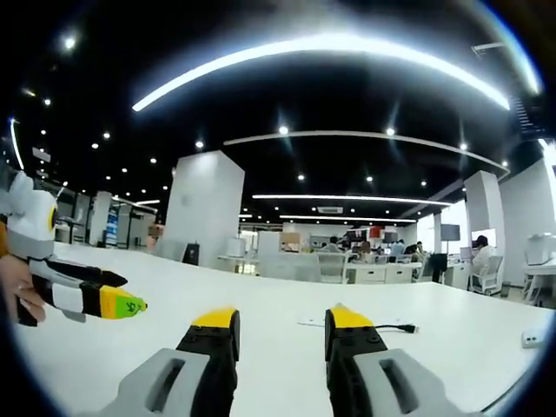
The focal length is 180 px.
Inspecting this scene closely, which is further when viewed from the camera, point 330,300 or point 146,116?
point 146,116

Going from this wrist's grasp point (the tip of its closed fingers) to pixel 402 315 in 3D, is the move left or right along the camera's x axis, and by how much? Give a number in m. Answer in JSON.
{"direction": "right", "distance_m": 0.327}

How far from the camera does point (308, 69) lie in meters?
1.615

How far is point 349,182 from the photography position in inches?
177.36

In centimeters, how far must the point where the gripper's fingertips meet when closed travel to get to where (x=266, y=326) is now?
30.3

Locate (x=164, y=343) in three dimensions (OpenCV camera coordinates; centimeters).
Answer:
(-19.2, 20.4, 20.8)

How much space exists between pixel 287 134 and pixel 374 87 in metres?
1.528

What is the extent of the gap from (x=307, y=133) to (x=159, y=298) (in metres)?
2.791

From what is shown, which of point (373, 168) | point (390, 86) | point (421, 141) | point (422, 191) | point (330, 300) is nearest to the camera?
point (330, 300)

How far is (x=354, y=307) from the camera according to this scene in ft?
1.689

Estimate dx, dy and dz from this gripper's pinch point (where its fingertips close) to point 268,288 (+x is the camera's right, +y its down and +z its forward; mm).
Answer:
(-66, 245, 640)

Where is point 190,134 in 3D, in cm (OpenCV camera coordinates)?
(-167.1, -160.7, 285.9)

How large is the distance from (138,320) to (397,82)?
2862 millimetres

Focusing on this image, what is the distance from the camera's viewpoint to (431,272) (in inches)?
65.90

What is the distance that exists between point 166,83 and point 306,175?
373.7 cm

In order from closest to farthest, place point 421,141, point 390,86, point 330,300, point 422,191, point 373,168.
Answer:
point 330,300, point 390,86, point 421,141, point 373,168, point 422,191

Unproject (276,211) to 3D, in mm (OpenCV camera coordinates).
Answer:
(-110, -258, 5313)

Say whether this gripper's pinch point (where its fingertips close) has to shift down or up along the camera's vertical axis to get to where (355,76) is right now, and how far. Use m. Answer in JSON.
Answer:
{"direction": "up", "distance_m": 1.796}

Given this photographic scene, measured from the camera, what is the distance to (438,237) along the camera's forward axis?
462.8cm

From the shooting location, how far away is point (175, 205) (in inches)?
112.66

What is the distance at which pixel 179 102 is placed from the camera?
2.068m

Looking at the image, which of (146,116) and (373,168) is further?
(373,168)

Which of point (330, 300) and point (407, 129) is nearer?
point (330, 300)

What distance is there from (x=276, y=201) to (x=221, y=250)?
263.3cm

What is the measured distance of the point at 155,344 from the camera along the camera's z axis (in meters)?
0.194

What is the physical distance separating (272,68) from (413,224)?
6571 mm

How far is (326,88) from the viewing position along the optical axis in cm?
187.5
